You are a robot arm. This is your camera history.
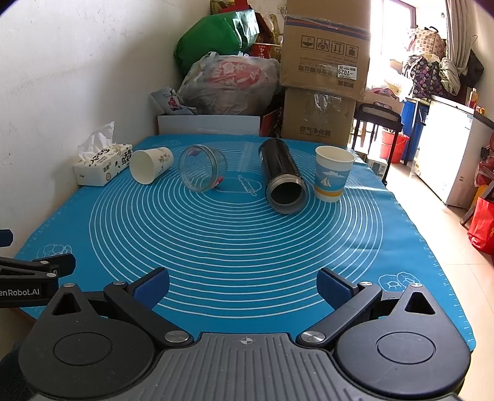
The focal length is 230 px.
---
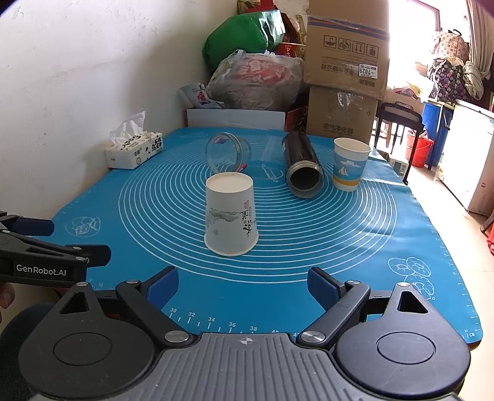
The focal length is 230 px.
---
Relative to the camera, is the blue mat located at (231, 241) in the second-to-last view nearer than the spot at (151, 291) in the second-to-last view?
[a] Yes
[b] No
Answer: b
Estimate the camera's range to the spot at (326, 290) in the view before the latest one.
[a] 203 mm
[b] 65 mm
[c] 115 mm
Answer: c
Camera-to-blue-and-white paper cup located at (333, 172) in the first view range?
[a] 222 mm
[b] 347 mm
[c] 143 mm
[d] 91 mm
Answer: b
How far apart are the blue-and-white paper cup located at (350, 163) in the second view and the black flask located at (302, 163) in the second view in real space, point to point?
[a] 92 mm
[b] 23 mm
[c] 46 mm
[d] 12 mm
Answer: a
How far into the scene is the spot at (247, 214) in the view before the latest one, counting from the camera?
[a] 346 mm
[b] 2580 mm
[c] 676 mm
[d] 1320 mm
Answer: a
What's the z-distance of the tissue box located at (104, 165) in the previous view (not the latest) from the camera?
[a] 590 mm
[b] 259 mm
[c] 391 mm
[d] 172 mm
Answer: c
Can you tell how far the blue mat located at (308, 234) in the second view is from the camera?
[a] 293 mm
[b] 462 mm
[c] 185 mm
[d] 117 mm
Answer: a
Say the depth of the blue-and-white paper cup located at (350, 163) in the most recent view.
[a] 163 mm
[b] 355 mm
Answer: b
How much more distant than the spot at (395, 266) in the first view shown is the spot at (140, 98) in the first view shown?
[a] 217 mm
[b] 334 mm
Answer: b
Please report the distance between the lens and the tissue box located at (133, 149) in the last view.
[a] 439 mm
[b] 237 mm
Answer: a
